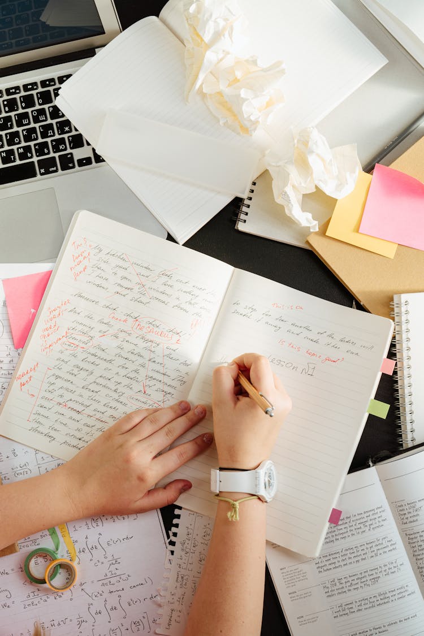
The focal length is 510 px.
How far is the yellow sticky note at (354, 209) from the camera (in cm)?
77.0
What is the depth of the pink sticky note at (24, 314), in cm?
77.1
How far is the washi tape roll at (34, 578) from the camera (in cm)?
72.0
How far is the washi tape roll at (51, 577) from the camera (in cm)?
71.4
